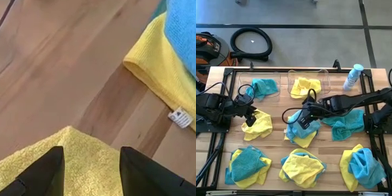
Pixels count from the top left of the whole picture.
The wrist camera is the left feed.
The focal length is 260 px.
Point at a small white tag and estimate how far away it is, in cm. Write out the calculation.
Position in the image: (181, 118)
Endpoints: (173, 110), (187, 125)
Span in the image = √((187 - 173)² + (125 - 110)²) = 21 px
Physical span ≈ 2.2 cm
Distance = focal length × physical span / span in the image = 260 × 2.2 / 21 = 27.2 cm
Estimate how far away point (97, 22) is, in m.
0.320
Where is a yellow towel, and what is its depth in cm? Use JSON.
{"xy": [178, 89], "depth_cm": 28.8}
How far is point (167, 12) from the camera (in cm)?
26.3
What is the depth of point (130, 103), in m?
0.292
